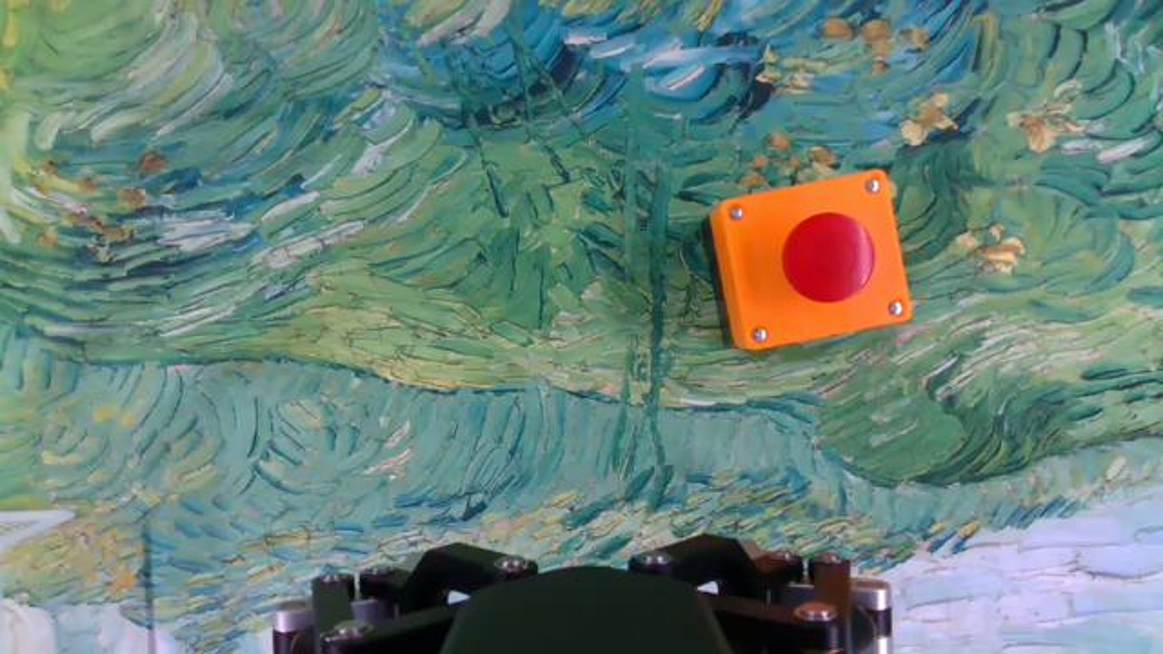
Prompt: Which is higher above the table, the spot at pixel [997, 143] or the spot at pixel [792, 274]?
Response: The spot at pixel [792, 274] is higher.

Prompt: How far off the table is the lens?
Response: It's 441 mm up.

